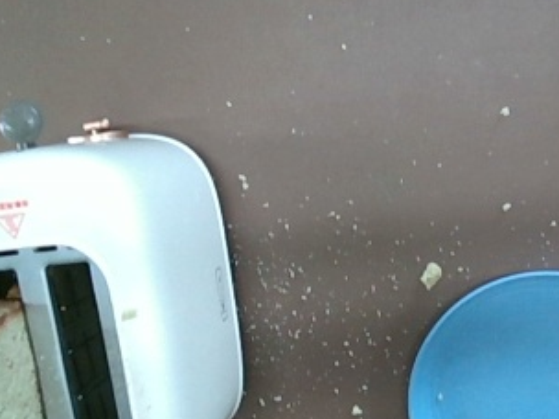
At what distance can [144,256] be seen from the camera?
0.40 metres

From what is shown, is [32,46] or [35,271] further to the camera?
[32,46]

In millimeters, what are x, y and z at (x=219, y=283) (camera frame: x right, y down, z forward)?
(-41, 53, 510)

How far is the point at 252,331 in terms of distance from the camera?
55.5 centimetres

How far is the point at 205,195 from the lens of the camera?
0.51 m

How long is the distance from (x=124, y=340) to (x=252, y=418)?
0.673 ft

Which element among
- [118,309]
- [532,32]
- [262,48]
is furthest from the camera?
[262,48]

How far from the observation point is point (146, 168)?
43.1 centimetres

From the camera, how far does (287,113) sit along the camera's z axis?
0.53 meters

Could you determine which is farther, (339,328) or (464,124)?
(339,328)

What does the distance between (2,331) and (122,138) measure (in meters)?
0.15

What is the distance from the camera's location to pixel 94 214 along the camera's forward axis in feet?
1.28

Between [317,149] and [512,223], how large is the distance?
154 mm

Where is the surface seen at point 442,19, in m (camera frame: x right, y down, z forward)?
(0.116, -0.135, 0.500)

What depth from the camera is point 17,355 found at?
40.0cm

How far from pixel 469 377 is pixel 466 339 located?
1.26 inches

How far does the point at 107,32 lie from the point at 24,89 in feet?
0.25

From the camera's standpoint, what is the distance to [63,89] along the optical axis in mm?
555

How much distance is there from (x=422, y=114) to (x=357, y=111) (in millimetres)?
47

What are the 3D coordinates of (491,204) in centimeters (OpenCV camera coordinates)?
(15.6, -0.3, 51.0)

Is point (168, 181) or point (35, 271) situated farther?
point (168, 181)

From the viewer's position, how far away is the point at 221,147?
540mm

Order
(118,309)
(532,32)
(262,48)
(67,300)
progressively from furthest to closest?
(262,48)
(532,32)
(67,300)
(118,309)
